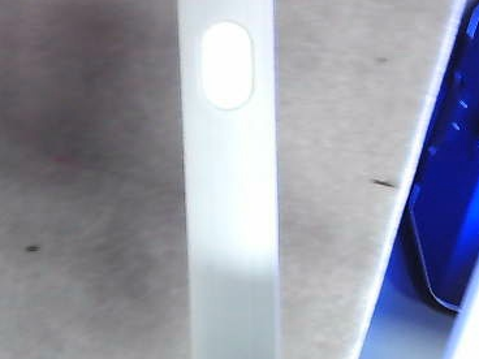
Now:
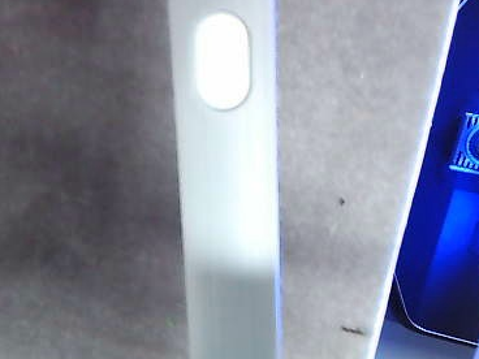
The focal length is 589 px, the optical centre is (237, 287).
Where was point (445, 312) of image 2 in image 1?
hidden
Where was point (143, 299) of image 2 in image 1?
hidden
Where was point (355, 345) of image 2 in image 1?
[381, 197]
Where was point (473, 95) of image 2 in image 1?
out of view
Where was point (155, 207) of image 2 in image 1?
hidden
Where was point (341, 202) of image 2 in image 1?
[375, 61]
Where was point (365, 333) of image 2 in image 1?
[390, 186]
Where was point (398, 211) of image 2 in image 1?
[427, 70]
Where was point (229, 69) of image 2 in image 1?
moved
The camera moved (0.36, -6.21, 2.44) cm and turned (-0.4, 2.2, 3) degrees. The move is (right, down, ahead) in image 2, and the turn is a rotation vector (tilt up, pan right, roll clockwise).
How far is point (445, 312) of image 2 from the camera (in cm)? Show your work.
In image 1: hidden, so can't triangulate
Depth ≈ 100.5 cm
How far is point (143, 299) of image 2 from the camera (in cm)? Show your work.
In image 1: hidden, so can't triangulate
Depth ≈ 22.5 cm
